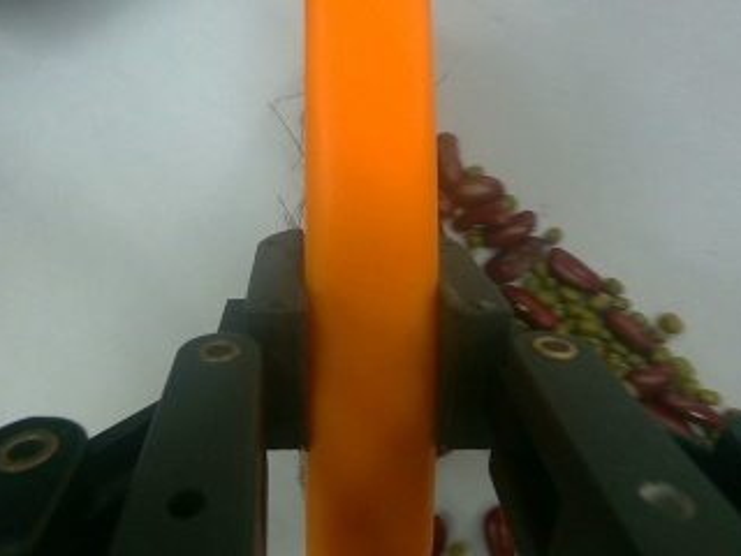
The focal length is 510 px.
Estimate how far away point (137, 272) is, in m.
0.168
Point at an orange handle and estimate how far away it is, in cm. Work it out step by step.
Position in the image: (371, 228)
Opposite edges: (306, 278), (436, 278)
Size in pixels = 436 - 306 = 130 px
Physical size ≈ 2.2 cm
Depth = focal length * physical size / size in pixels = 510 * 2.2 / 130 = 8.6 cm
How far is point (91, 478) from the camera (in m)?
0.062
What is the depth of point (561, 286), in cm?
13.3
